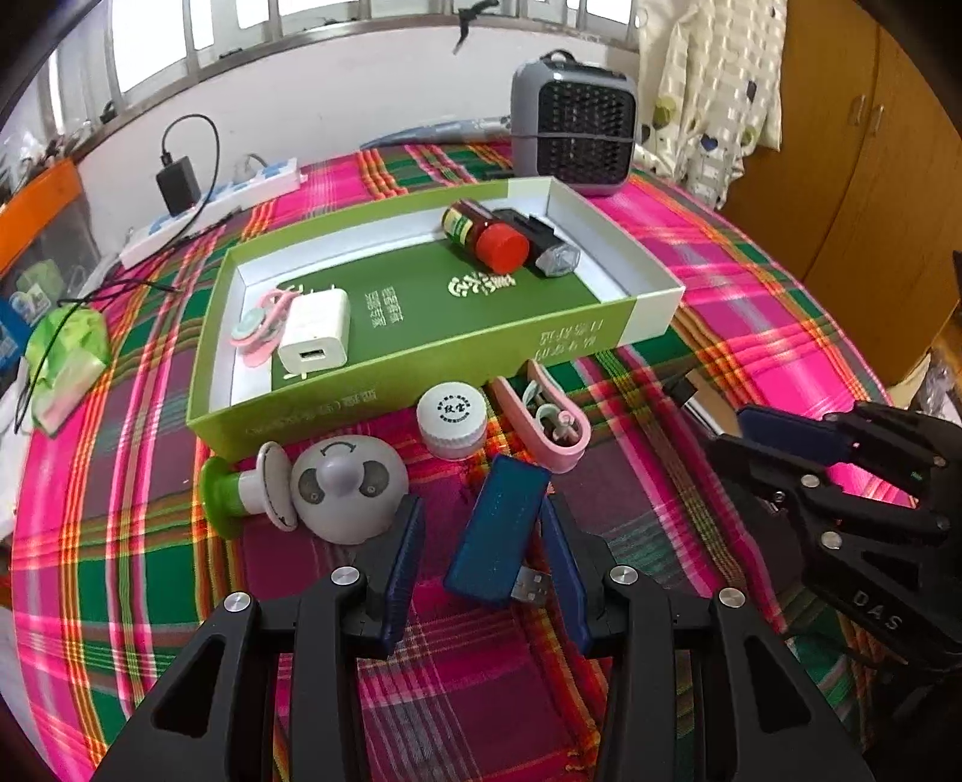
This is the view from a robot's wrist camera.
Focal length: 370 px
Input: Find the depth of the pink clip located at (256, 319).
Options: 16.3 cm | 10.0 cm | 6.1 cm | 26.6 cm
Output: 16.3 cm
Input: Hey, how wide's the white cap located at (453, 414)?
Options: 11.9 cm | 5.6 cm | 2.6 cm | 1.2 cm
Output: 2.6 cm
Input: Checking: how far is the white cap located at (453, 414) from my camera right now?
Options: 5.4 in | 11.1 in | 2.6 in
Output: 5.4 in
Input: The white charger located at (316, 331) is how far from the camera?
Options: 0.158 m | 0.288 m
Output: 0.158 m
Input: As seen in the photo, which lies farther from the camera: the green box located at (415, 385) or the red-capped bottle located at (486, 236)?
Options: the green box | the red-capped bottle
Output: the red-capped bottle
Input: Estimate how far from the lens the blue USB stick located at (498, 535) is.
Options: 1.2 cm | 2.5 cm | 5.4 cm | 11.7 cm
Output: 11.7 cm
